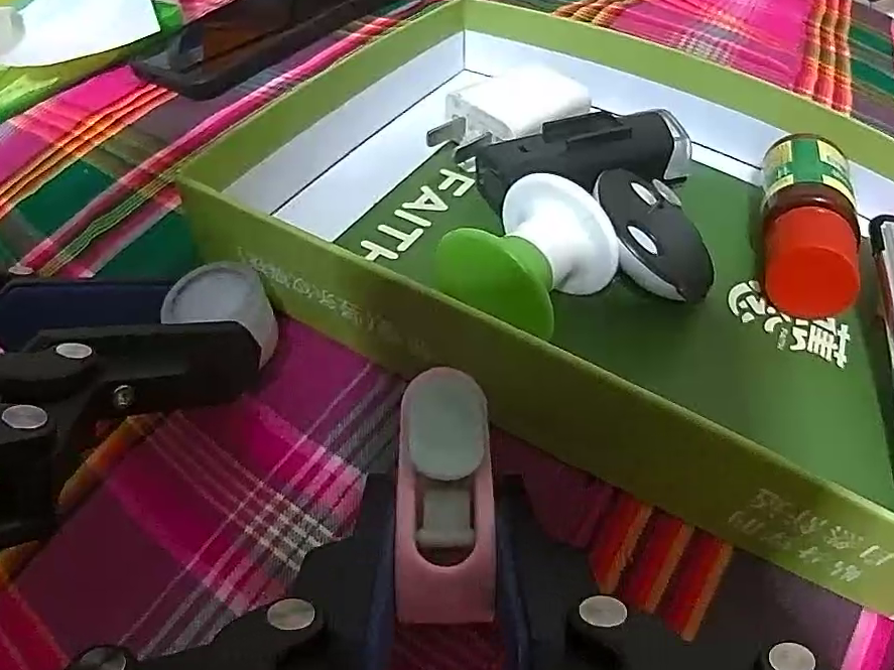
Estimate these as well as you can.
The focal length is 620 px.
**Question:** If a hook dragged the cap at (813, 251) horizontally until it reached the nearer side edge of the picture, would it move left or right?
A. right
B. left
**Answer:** A. right

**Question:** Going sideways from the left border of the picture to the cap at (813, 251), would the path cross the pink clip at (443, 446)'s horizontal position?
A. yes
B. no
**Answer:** A. yes

